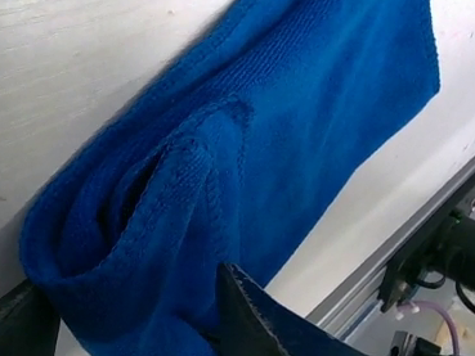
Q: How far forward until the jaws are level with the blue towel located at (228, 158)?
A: 1.2 in
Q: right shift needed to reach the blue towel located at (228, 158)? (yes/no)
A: yes
